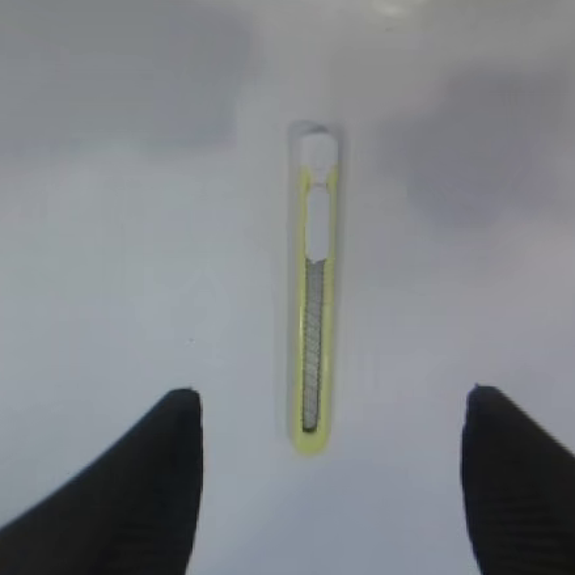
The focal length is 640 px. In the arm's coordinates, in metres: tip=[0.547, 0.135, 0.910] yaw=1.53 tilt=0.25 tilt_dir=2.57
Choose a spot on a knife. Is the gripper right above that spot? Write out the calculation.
Knife: at (315, 292)
Where the gripper would land: (285, 290)
Error right in the picture ≈ 0.012 m
Error up in the picture ≈ -0.001 m
Picture right, in the arm's axes = (cos(yaw), sin(yaw)) = (cos(1.53), sin(1.53)) = (0.041, 0.999)
Picture up, in the arm's axes = (-sin(yaw), cos(yaw)) = (-0.999, 0.041)
Move = error right * picture right + error up * picture up = 0.012 * (0.041, 0.999) + (-0.001) * (-0.999, 0.041) = (0.001, 0.012) m
New position = tip + move = (0.547, 0.135) + (0.001, 0.012) = (0.548, 0.147) m
Distance to move = sqrt(0.001^2 + 0.012^2) = 0.012 m
Lined up (within 0.02 m)? 0.012 < 0.02, so yes
